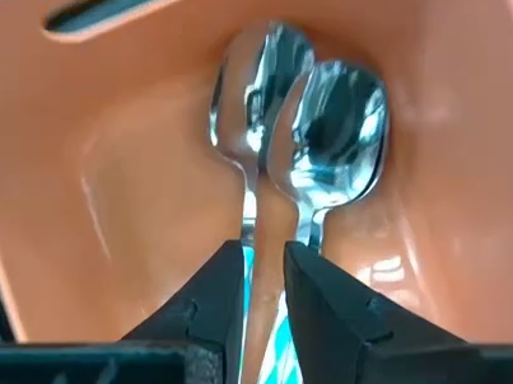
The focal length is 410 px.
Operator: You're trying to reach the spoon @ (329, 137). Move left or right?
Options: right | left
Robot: right
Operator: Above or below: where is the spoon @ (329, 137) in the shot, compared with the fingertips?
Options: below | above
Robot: above
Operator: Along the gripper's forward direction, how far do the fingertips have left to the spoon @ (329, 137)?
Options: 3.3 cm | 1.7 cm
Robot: 3.3 cm
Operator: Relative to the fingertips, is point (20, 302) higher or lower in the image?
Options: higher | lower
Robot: lower
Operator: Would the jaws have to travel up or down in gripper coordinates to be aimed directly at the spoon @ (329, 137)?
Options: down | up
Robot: up
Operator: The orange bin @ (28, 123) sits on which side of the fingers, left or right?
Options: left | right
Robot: left
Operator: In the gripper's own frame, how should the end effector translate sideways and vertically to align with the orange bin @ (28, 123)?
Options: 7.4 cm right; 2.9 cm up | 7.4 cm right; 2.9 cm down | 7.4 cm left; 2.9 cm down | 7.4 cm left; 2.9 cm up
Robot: 7.4 cm left; 2.9 cm up
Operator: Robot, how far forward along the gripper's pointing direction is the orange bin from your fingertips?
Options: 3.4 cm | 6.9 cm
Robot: 3.4 cm
